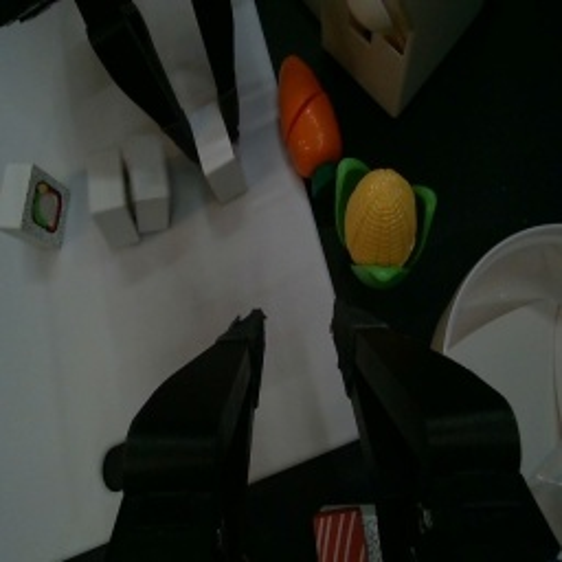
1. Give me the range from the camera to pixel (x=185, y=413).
~79 mm
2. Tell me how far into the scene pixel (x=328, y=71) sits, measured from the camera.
~276 mm
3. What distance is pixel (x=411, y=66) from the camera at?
~216 mm
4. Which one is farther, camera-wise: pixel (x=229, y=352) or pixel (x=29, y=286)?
pixel (x=29, y=286)
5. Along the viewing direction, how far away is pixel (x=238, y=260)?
~253 mm
